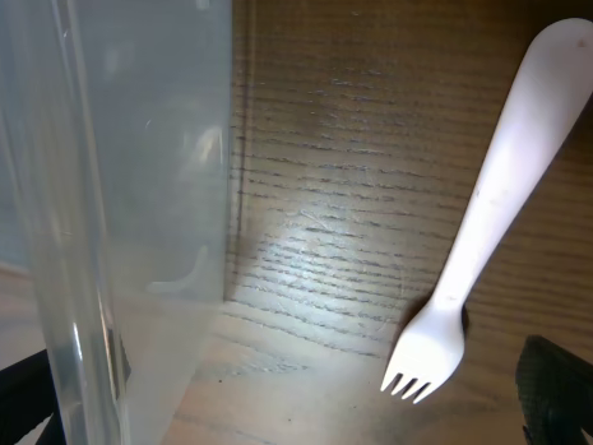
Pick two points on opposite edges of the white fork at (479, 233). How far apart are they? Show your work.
True size ≈ 15.7 cm
Opposite edges: (400, 395), (585, 20)
Size in pixels = √((585 - 400)² + (395 - 20)²) = 418 px
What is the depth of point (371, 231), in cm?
15.6
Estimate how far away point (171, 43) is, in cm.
13.9
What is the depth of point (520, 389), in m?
0.094
